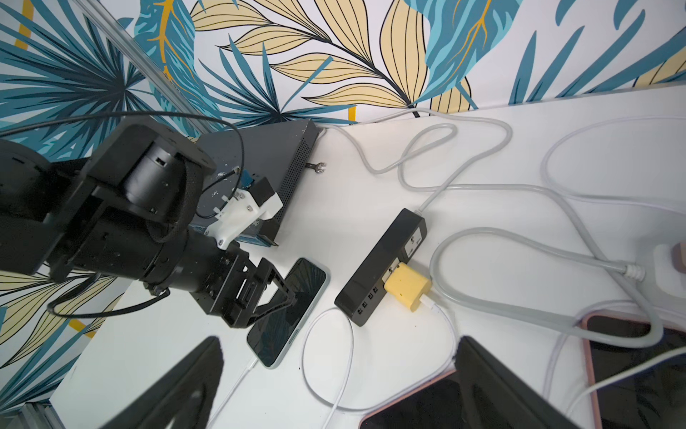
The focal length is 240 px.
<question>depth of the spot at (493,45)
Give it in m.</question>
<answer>0.391 meters.</answer>
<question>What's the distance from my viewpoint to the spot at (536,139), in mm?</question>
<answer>371 millimeters.</answer>
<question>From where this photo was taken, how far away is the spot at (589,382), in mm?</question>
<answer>218 millimeters.</answer>
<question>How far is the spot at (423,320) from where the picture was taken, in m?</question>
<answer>0.300 meters.</answer>
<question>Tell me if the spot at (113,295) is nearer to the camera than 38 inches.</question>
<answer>Yes.</answer>
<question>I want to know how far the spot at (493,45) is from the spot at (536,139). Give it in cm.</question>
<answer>15.9 centimeters.</answer>
